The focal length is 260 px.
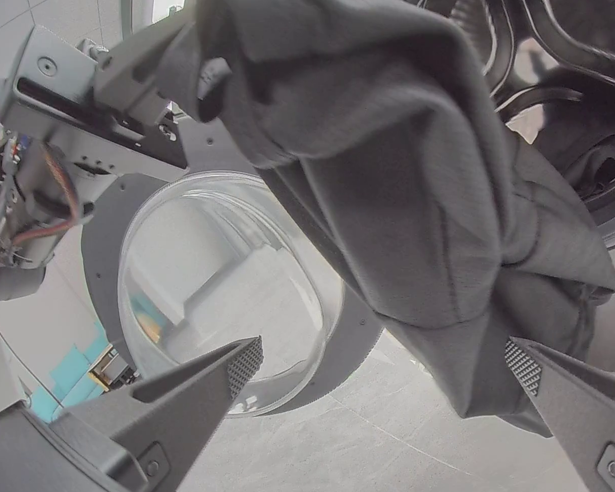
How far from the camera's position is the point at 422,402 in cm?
49.3

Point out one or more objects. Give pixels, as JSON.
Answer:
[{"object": "cloth", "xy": [415, 205]}]

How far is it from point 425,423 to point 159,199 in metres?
0.599

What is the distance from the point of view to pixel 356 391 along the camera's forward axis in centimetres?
65.4

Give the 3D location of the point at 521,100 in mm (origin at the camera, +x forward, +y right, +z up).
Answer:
(311, 367, 253)

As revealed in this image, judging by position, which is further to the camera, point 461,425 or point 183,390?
point 461,425

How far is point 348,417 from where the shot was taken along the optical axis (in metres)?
0.606

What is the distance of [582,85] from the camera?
0.211 m

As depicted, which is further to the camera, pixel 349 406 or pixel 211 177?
pixel 349 406

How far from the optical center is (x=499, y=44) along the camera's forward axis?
271 mm

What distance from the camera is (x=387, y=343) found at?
0.705 m

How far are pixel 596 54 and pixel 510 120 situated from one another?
0.657 ft

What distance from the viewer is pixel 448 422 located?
0.415m

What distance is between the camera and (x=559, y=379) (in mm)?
53

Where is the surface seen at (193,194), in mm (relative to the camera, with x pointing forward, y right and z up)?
(301, -134, 56)

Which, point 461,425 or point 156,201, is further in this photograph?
point 461,425

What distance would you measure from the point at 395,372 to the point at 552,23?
796 millimetres

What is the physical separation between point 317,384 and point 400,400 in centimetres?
30.7
